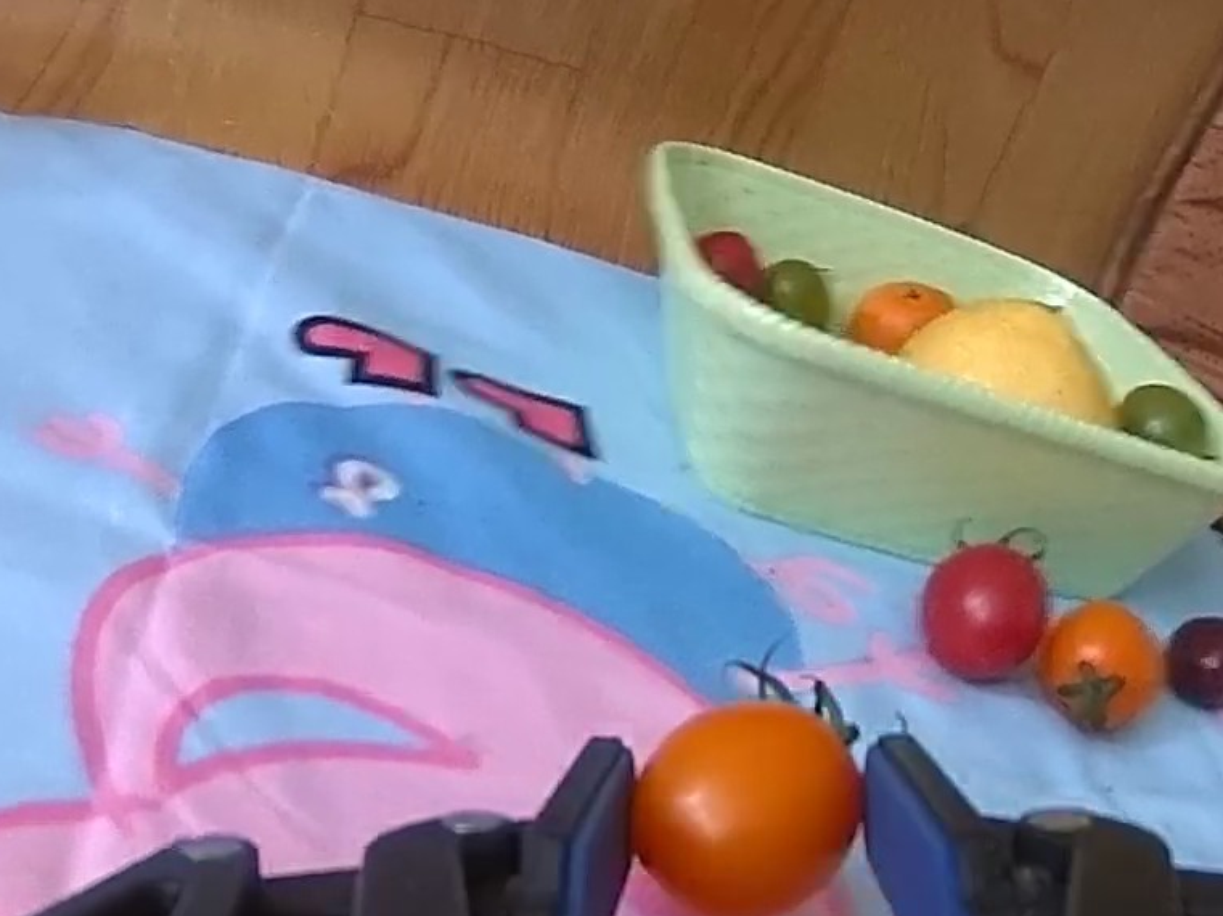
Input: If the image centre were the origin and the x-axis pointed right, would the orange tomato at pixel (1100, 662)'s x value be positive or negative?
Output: positive
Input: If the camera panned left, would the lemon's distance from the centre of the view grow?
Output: yes
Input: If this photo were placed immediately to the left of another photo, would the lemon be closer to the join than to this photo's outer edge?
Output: yes
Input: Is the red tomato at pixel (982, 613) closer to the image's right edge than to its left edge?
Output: yes
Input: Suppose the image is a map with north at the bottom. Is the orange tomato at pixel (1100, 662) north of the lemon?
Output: yes
